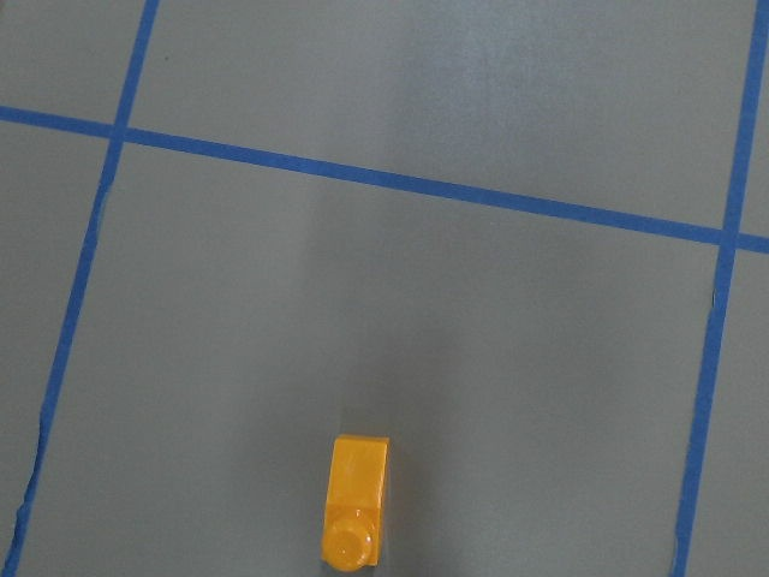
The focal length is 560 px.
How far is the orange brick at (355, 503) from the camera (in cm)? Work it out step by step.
Physical size ~ 3.2 cm
Edge pixels: (326, 501), (383, 506)
Apparent size = sqrt((383 - 326)**2 + (506 - 501)**2) = 57 px
Depth = focal length * physical size / apparent size = 560 * 3.2 / 57 = 31.4 cm
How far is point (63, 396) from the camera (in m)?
0.364
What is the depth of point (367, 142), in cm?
36.4
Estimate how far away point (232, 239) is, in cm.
36.5
